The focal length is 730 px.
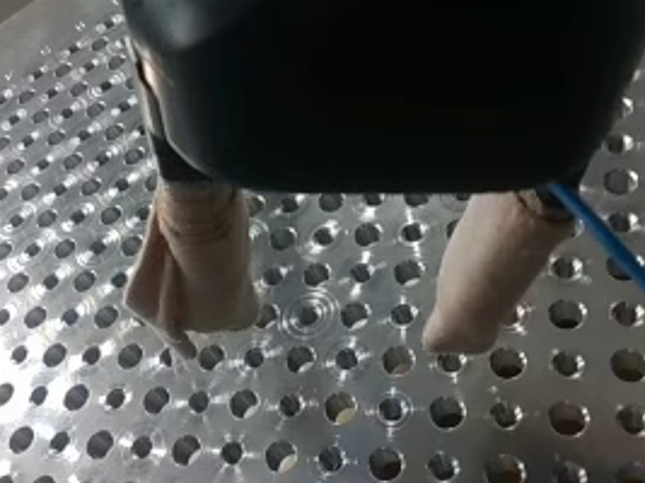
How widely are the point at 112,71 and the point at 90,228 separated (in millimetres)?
88

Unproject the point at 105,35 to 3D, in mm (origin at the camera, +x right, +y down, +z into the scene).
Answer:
(-99, -94, 337)

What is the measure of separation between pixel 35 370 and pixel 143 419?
48 millimetres

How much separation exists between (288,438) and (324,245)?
6.2cm

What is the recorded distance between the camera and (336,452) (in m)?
0.18

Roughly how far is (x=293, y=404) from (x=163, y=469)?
0.131 ft

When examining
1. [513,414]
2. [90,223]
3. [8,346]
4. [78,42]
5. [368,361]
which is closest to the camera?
[513,414]

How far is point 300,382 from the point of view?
20.0 centimetres

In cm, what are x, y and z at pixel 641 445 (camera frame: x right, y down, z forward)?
(7.1, 4.5, 16.4)

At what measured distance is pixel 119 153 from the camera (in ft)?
0.93

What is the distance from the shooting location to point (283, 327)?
21.2cm

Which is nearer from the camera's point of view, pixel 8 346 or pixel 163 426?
pixel 163 426

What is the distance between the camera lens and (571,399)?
175mm

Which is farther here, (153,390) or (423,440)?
(153,390)

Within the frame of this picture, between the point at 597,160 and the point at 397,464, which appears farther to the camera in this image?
the point at 597,160

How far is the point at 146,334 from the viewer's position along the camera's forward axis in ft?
0.75

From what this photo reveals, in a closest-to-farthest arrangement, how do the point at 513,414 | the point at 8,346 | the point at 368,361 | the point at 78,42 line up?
the point at 513,414
the point at 368,361
the point at 8,346
the point at 78,42

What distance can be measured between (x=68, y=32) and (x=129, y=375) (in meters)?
0.20

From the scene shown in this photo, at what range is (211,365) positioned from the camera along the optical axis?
213 millimetres

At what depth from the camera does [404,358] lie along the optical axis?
0.20m

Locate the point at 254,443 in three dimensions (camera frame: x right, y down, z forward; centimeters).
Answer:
(-1.8, 5.4, 19.3)

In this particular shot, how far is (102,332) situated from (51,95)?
141 mm

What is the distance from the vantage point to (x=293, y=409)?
19.6cm
